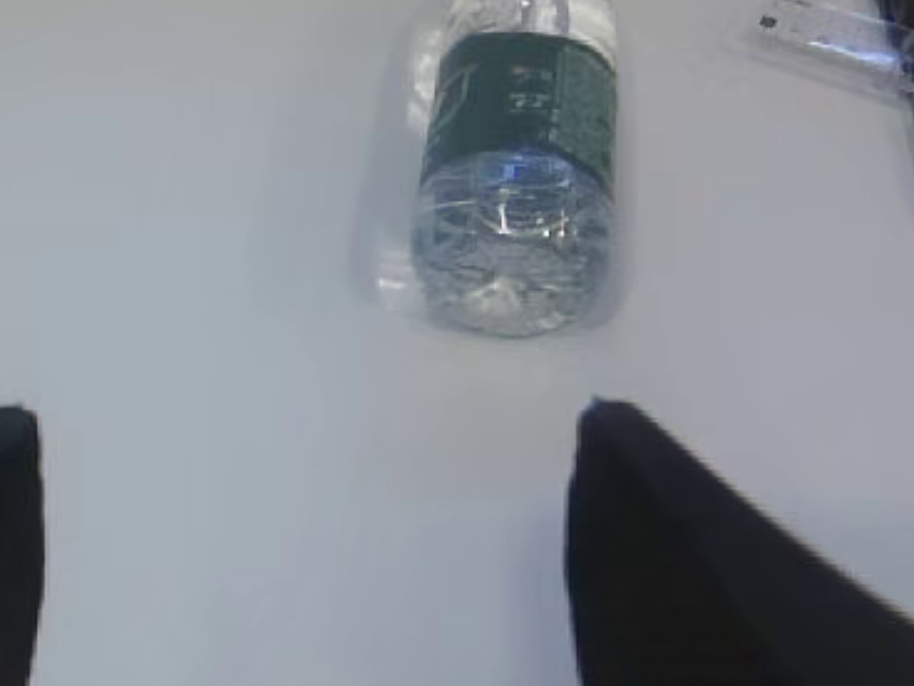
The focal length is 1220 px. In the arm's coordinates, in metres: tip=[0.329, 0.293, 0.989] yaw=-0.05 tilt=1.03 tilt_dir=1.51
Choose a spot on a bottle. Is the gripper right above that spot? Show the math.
Bottle: at (515, 185)
Spot straight below the gripper: below the image
Error right in the image ≈ 0.067 m
Error up in the image ≈ 0.168 m
Image right, in the arm's axes = (cos(yaw), sin(yaw)) = (cos(-0.05), sin(-0.05)) = (0.999, -0.050)
Image up, in the arm's axes = (-sin(yaw), cos(yaw)) = (0.050, 0.999)
Move = error right · image right + error up · image up = 0.067 · (0.999, -0.050) + 0.168 · (0.050, 0.999) = (0.075, 0.164) m
New position = tip + move = (0.329, 0.293) + (0.075, 0.164) = (0.404, 0.457) m
Distance to move = √(0.075² + 0.164²) = 0.180 m
Lined up (within 0.02 m)? 0.180 ≥ 0.02, so no
